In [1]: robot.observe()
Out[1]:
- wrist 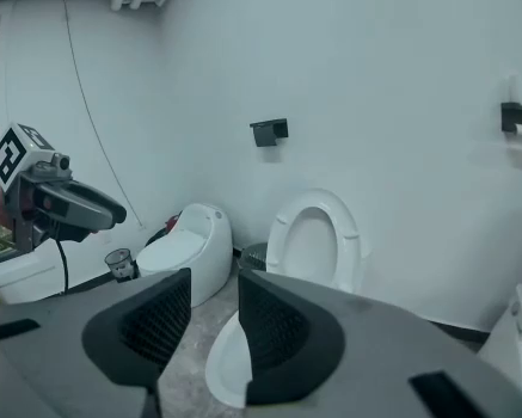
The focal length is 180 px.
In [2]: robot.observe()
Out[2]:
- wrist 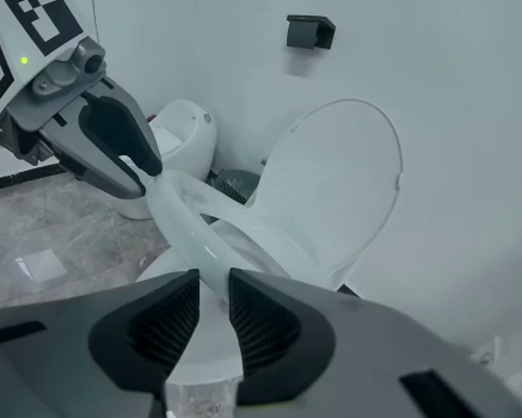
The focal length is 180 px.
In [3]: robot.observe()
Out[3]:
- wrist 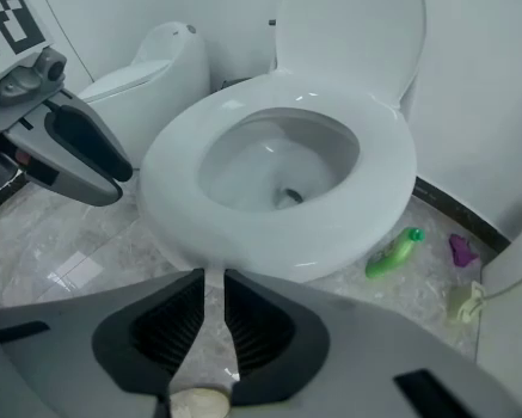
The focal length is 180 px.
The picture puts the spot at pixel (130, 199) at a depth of 662 millimetres.
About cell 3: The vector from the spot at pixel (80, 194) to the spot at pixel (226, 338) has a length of 520 millimetres.
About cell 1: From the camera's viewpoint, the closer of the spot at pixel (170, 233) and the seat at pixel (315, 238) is the seat at pixel (315, 238).
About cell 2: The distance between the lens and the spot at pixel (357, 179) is 443 millimetres.
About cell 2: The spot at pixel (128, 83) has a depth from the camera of 916 millimetres.
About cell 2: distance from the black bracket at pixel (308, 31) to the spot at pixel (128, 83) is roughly 1284 millimetres
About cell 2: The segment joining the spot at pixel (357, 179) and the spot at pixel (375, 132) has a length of 119 millimetres.
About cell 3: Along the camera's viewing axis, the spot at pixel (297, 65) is 374 millimetres out.
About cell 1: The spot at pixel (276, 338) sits 79 millimetres from the camera.
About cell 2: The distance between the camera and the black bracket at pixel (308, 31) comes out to 521 millimetres.
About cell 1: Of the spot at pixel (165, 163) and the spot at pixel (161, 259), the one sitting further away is the spot at pixel (165, 163).
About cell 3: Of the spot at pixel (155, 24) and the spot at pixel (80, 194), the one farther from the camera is the spot at pixel (155, 24).
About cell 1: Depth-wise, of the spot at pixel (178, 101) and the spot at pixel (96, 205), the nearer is the spot at pixel (96, 205).
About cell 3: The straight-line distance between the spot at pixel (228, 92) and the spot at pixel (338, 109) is 242 millimetres.
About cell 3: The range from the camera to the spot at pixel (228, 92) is 325 millimetres.
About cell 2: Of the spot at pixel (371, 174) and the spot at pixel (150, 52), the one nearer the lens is the spot at pixel (371, 174).
